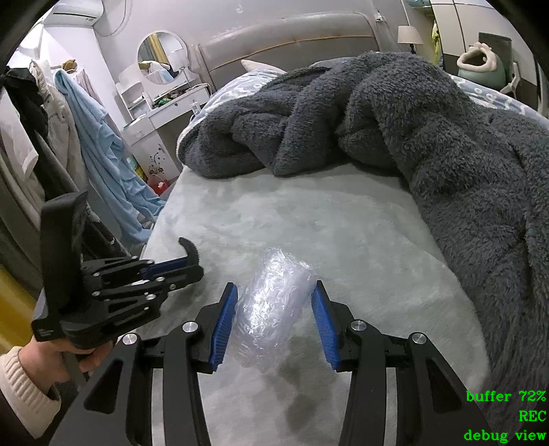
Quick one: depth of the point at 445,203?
14.4 cm
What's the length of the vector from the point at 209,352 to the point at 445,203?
20.9 cm
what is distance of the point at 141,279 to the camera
18.2 cm
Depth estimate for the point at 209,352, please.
6.3 cm
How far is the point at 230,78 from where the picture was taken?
122.3 cm
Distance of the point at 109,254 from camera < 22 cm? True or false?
False
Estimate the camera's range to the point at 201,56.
112.0 cm
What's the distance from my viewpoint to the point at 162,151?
140.9 cm
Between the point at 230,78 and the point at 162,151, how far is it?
76.6 cm
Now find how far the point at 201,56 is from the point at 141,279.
172.3 cm
